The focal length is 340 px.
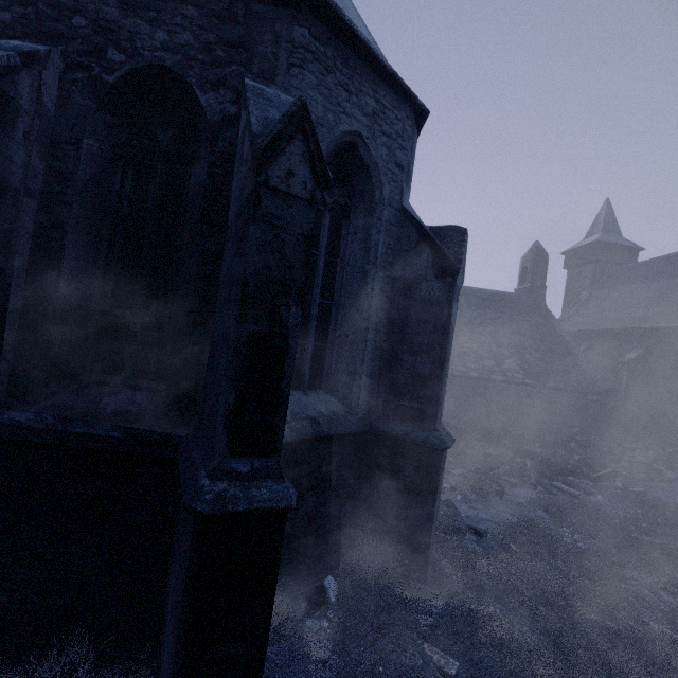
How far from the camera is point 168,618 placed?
9.11 ft

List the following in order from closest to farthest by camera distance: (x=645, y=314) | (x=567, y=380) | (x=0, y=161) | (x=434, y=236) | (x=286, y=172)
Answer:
(x=286, y=172)
(x=0, y=161)
(x=434, y=236)
(x=567, y=380)
(x=645, y=314)

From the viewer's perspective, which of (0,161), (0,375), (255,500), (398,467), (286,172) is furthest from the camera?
(398,467)

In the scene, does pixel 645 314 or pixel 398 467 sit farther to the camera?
pixel 645 314

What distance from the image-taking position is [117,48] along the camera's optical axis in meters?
3.76

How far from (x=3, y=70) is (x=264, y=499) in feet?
14.7

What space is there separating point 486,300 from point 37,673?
83.4ft

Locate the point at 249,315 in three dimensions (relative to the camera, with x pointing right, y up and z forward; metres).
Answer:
(-0.67, 0.18, 2.54)

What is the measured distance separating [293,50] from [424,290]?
3.42 meters

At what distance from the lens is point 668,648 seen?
418 centimetres

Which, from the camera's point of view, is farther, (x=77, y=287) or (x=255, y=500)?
(x=77, y=287)

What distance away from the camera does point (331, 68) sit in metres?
4.25

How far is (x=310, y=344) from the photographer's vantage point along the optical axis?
4.99 metres

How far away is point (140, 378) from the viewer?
4008mm

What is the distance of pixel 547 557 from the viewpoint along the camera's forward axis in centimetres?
595

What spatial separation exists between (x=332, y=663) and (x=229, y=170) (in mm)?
5627

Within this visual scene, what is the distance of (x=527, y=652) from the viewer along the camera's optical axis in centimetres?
384

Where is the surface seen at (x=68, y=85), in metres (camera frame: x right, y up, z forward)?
(-2.97, 2.78, 3.71)

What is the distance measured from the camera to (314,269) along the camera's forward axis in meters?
4.91

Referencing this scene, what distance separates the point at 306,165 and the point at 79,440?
3.25 metres

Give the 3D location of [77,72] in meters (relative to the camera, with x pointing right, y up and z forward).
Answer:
(-2.86, 2.92, 3.72)

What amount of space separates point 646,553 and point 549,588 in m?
3.06
